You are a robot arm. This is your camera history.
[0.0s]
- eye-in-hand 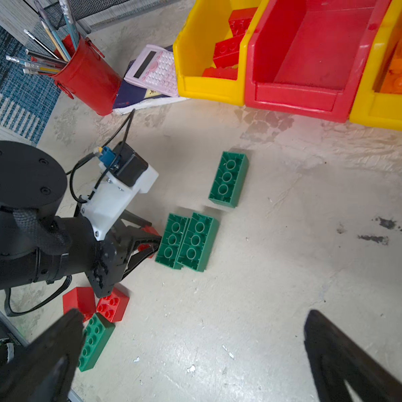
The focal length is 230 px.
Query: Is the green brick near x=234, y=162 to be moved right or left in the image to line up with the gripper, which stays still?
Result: Left.
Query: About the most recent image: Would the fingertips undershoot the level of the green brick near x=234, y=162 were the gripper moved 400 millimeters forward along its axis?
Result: No.
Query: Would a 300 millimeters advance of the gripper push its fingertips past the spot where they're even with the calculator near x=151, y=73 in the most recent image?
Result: No.
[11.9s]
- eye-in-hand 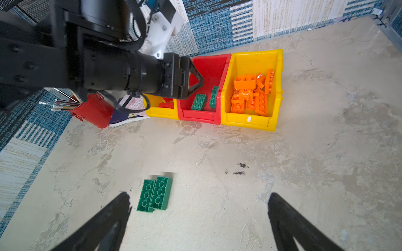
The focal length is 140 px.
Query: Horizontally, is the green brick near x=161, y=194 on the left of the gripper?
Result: Yes.
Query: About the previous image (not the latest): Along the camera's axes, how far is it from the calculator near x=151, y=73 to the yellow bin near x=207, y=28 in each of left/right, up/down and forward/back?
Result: Right by 100 millimeters, then up by 32 millimeters, then back by 65 millimeters.
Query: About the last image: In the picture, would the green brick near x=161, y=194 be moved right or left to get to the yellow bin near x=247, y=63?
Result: Right.
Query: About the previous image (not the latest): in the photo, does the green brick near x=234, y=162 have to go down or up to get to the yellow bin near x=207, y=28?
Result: Up.
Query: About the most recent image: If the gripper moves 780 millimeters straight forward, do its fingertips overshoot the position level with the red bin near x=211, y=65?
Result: Yes.
